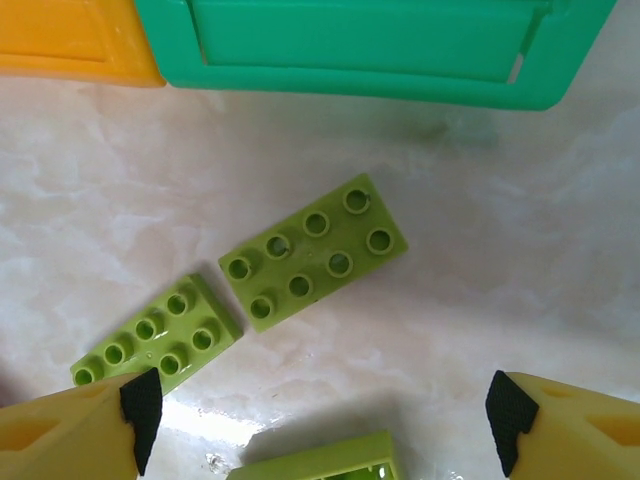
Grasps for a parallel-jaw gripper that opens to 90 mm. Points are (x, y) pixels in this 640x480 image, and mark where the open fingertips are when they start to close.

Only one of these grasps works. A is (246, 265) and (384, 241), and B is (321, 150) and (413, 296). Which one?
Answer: B

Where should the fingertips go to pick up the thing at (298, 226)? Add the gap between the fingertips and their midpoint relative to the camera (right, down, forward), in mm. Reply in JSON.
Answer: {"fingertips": [[277, 191], [349, 318]], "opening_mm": 55, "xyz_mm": [-3, 4, 147]}

